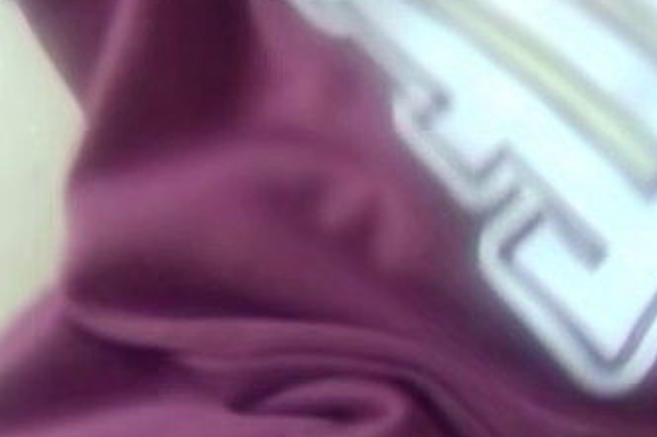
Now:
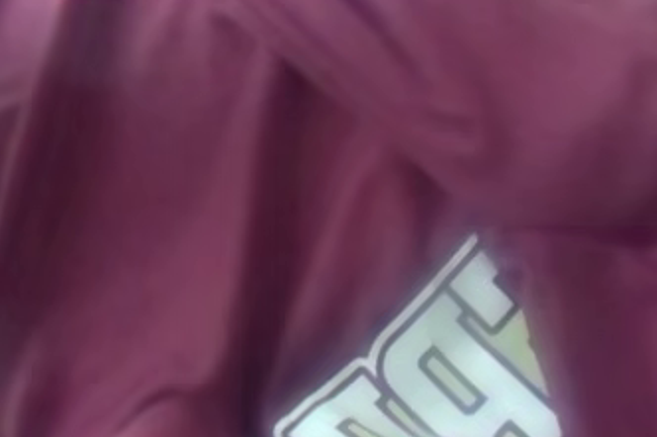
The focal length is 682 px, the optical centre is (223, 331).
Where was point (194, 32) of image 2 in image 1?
out of view
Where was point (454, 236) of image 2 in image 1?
out of view
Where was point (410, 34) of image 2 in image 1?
out of view
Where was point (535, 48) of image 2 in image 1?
out of view
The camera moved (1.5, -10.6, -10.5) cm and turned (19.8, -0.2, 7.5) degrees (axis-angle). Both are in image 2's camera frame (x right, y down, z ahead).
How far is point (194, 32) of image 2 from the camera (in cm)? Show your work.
Match in image 1: out of view, so can't triangulate
Estimated depth ≈ 27.9 cm
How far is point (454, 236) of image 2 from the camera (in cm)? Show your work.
Match in image 1: out of view, so can't triangulate
Estimated depth ≈ 22.5 cm
